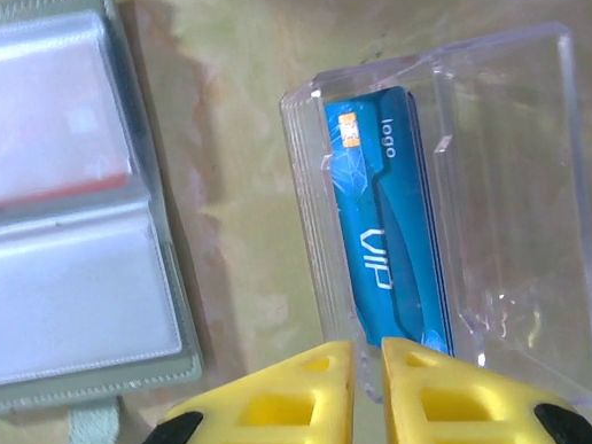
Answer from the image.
I need the approach-axis distance from the fingertips to the blue card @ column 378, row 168. Use millimeters.
About 61 millimetres, forward only.
In the wrist view, how should the gripper be shifted to sit in line with the blue card? Use millimeters.
Approximately 4 millimetres right and 18 millimetres up.
